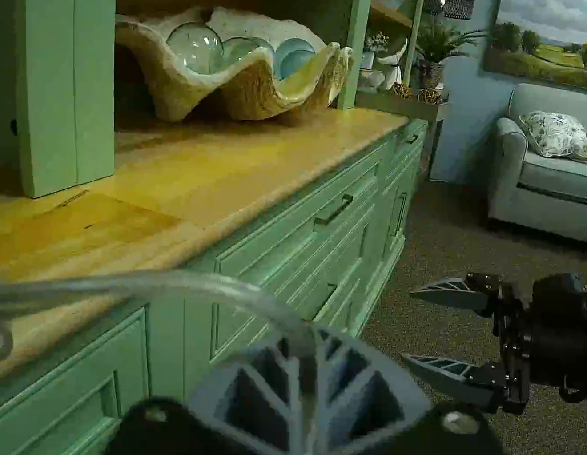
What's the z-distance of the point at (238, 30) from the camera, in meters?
0.907 m
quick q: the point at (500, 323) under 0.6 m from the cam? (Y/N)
Y
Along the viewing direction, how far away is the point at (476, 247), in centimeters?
230.7 cm
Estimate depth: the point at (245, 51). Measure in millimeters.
750 mm
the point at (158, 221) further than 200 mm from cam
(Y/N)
Y
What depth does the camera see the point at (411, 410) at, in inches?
3.2 in
